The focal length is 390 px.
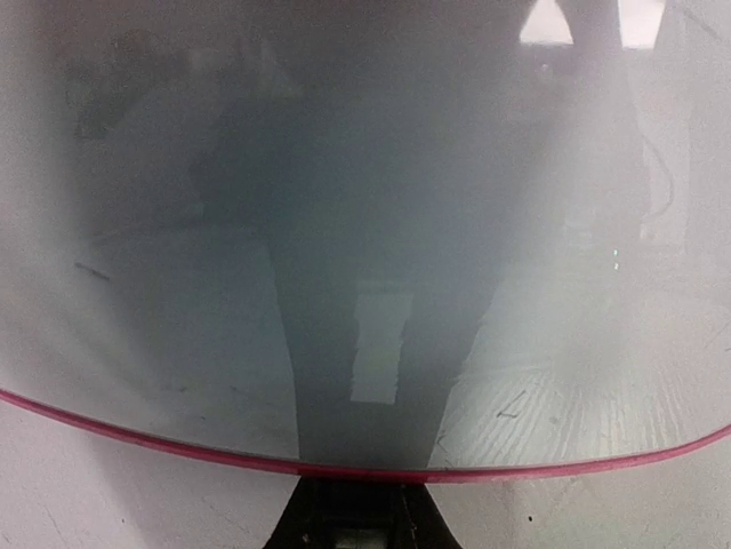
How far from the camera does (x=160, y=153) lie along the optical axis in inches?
3.38

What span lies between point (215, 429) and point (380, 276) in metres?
0.06

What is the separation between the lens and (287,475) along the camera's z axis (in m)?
0.10

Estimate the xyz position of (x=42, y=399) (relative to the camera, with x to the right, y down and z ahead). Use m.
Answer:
(-0.106, 0.042, 0.099)

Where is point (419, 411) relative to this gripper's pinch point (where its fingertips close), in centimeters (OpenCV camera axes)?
(1.3, -1.9, -0.3)

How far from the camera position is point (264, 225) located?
88 millimetres

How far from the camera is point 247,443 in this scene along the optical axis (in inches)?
3.73

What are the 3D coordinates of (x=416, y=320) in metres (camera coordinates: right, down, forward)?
(0.013, 0.010, 0.088)

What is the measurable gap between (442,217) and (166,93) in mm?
74

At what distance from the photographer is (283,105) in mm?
82

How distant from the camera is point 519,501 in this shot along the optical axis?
93mm

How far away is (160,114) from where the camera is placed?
0.276 feet

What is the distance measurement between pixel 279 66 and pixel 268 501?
0.11 m

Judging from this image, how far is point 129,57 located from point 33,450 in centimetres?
13.4

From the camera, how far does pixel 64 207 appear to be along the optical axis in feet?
0.29

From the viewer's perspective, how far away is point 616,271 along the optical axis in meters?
0.09

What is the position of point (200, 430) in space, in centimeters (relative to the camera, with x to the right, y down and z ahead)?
(-4.3, 4.2, 9.6)

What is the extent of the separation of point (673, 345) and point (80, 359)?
176 millimetres

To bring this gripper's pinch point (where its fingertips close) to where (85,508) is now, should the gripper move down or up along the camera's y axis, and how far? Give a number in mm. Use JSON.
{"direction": "down", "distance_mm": 28}

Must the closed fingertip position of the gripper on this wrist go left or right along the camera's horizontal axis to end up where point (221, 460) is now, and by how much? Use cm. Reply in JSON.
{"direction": "left", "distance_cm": 4.0}

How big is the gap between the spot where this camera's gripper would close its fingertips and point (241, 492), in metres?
0.04

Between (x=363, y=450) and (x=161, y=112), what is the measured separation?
9.8cm
